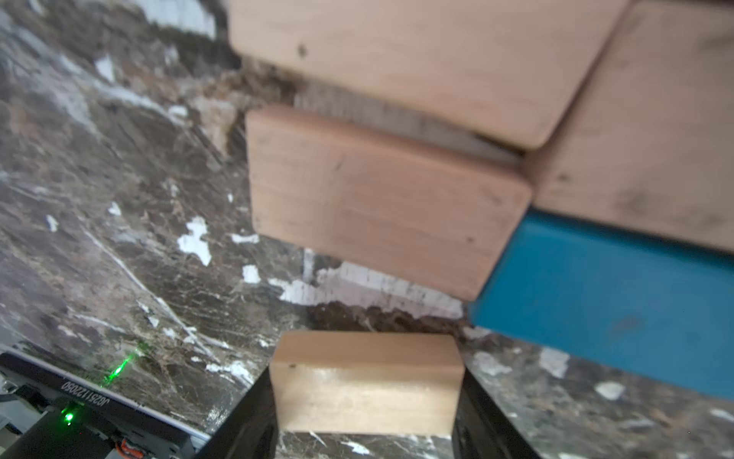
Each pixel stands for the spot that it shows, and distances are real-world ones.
I'd like to know the distance between the spot at (225, 194) and the spot at (160, 329). -> 111 millimetres.
I'd like to know the distance between the spot at (96, 341) and the spot at (58, 300). -> 37 millimetres.
I'd like to know the distance between the spot at (426, 395) and the spot at (539, 326). -> 39 millimetres.
Am I right that the spot at (304, 326) is closer to the camera than the spot at (225, 194), or not? -> No.
Range to the spot at (426, 395)? -> 81 millimetres.
Range to the spot at (96, 341)? -> 178 millimetres.
I'd like the distance from the camera to the spot at (58, 300). -> 159 millimetres.
Where along the depth axis is the spot at (160, 329), counting from the camera? -> 145 millimetres.
